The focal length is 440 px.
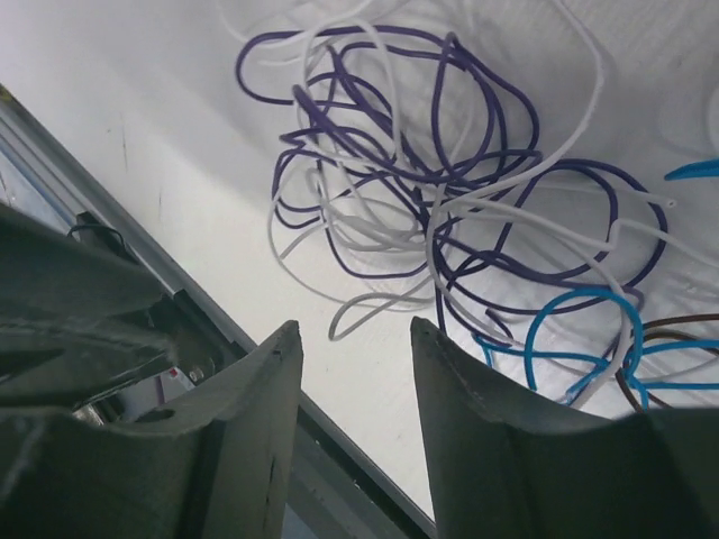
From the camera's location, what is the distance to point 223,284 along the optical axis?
11.73 inches

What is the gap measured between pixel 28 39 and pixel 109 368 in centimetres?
32.1

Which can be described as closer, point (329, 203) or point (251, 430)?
point (251, 430)

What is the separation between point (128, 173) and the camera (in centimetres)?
31.5

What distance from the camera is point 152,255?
1.161ft

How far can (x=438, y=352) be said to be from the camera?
0.361 ft

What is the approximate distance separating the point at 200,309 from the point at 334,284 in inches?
6.47

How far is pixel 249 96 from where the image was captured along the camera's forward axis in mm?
198

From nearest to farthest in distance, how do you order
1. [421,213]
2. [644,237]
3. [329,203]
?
1. [644,237]
2. [421,213]
3. [329,203]

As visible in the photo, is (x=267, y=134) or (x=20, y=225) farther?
(x=267, y=134)

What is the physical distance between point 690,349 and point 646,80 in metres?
0.079

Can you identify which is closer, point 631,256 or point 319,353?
point 631,256

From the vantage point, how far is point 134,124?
0.277 metres

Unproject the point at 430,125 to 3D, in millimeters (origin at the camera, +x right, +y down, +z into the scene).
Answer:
(24, -52, 150)

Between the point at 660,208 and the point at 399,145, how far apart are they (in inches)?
3.25

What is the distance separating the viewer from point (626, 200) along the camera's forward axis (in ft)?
0.403

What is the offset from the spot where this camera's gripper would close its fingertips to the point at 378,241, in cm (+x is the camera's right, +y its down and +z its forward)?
(0.9, -3.2, 4.0)

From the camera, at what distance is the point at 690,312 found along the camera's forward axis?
0.411ft

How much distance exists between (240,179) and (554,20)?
0.164 meters

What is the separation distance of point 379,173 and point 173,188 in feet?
0.559

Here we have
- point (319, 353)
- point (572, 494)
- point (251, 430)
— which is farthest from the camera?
point (319, 353)

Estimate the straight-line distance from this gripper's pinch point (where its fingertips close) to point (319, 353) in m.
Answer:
0.115

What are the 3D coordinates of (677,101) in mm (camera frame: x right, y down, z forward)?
(78, -43, 106)

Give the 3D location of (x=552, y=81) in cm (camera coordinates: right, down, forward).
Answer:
(5.3, -5.4, 12.1)

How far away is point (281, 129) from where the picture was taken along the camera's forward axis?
19.6 centimetres

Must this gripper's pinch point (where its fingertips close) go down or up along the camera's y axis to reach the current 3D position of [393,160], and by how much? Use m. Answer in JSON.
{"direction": "up", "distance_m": 0.060}

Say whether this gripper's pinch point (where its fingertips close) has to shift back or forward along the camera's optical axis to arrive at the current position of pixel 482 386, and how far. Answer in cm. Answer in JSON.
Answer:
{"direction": "back", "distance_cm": 6.2}
